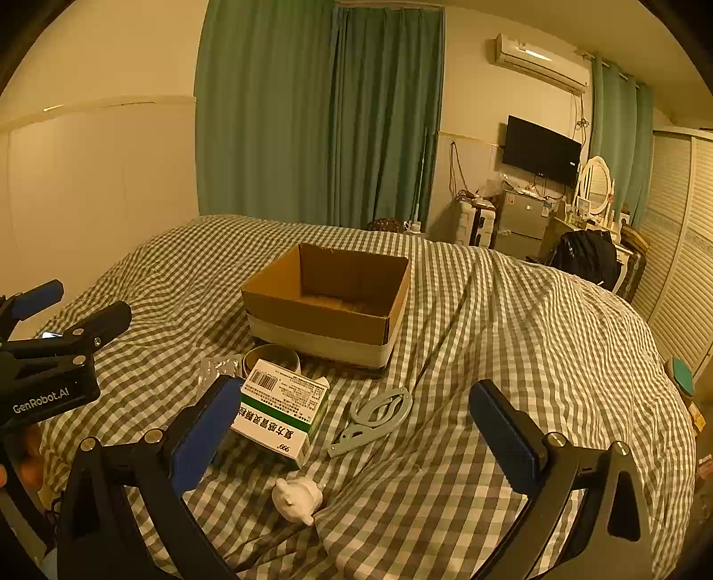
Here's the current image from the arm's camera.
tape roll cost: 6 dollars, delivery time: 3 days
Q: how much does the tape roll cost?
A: the tape roll costs 6 dollars.
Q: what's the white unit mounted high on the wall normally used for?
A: cooling or heating the room
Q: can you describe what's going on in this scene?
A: it's a bedroom with a bed covered in a checkered spread, and a few things are sitting on it, including an open cardboard box, a smaller white and green box, a coiled pale cable and a little white figurine. dark gripper jaws reach in from the bottom and left. behind the bed there are green curtains, a wall-mounted tv and some luggage.
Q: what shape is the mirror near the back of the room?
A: it's oval.
Q: Please compute the straight-line distance between the small white figurine @ (299, 498) and pixel (447, 467). No need to be exact. Write numbers in words.
A: thirteen centimetres
Q: distance camera the small white figurine @ (299, 498)
No need to be exact. Write numbers in words.
A: twenty centimetres
